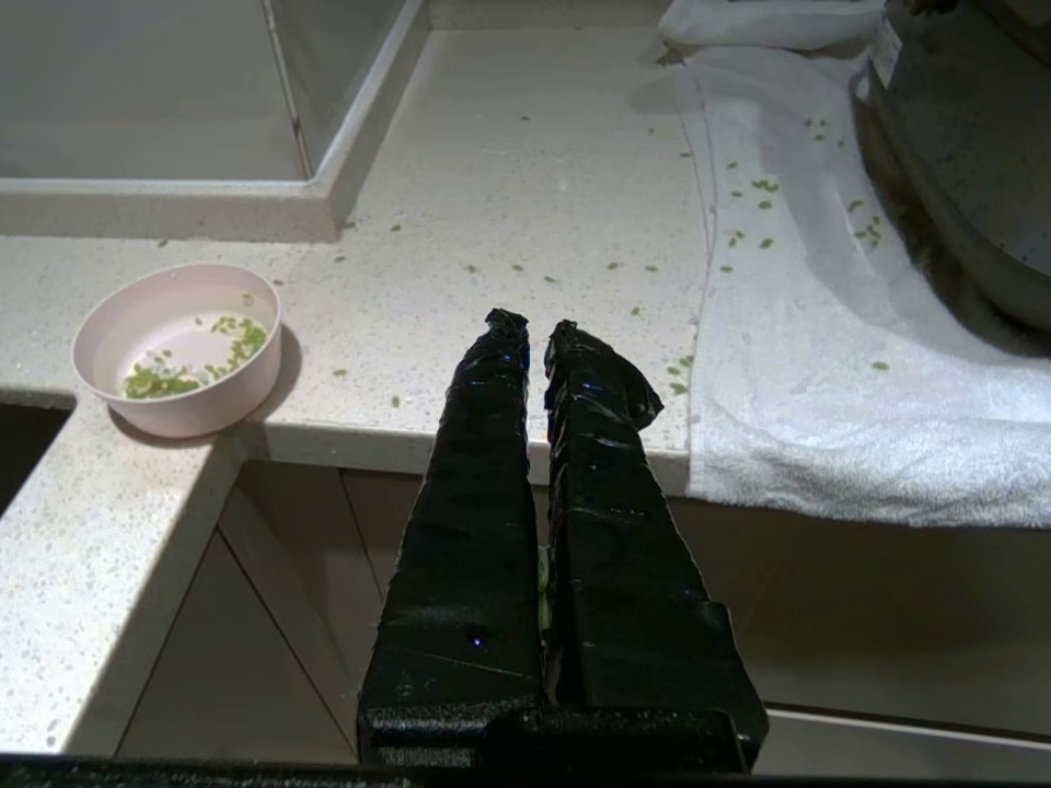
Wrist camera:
Would a finger opening of 5.2 centimeters be wide enough for the pale pink bowl at (160, 313)?

no

To bring the white towel at (894, 412) to the pale pink bowl at (160, 313), is the motion to the right or to the left in the image?

left

